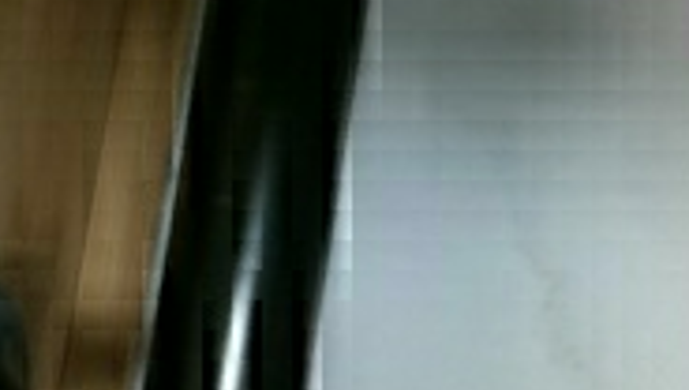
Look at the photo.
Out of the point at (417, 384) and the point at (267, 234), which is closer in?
the point at (267, 234)

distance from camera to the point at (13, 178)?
about 0.183 m

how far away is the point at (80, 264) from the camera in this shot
about 0.214 m

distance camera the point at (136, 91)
about 0.224 m

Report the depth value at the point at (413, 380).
about 0.229 m

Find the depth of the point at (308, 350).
about 0.149 m

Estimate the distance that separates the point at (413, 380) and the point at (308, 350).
about 0.083 m

